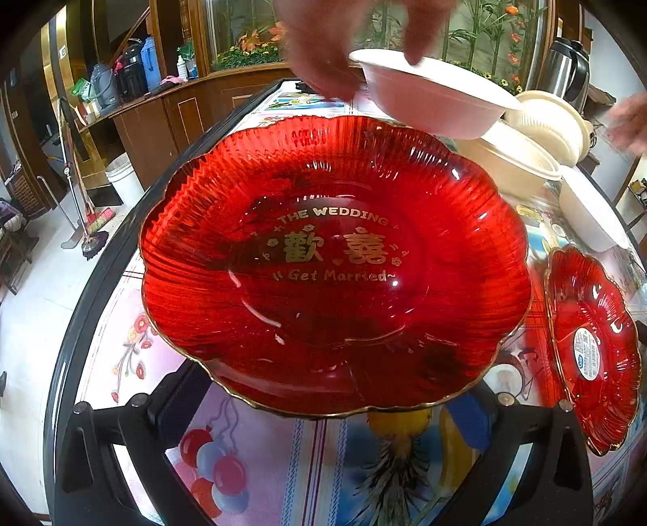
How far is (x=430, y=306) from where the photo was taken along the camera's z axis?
0.393 ft

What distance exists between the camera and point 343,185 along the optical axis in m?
0.179

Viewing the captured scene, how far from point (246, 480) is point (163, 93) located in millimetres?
1454

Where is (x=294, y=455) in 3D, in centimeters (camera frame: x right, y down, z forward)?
(-1.2, 7.8, 8.5)

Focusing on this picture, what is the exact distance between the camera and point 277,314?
0.121 metres

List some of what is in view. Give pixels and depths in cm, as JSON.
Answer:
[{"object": "big red plate", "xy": [336, 263], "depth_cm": 13.9}]

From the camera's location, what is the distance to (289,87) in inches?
16.36

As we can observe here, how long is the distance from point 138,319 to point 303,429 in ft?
0.375

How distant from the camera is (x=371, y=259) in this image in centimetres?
14.0

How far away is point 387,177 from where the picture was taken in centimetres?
17.7

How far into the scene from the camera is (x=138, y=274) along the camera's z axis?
140mm

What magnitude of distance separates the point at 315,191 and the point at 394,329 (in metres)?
0.113

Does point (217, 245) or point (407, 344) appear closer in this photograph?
point (407, 344)

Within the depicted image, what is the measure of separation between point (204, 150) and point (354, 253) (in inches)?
8.89

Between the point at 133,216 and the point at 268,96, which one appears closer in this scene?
the point at 133,216

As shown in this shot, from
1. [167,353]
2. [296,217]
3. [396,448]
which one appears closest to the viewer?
[396,448]

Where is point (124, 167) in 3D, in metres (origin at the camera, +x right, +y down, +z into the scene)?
(-1.298, -0.690, 1.127)

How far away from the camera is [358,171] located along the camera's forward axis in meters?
0.182
